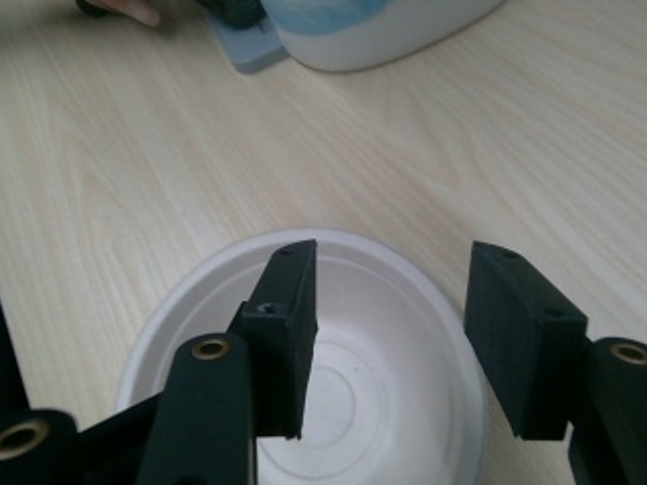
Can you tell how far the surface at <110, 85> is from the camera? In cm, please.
Its depth is about 30.8 cm.
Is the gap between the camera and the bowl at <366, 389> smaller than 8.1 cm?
No.
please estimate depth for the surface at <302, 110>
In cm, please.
Estimated at 26.8 cm.
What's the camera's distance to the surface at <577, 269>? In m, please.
About 0.197 m.
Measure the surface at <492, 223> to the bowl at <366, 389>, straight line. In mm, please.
Approximately 101 mm.
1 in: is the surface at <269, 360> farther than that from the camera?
Yes.
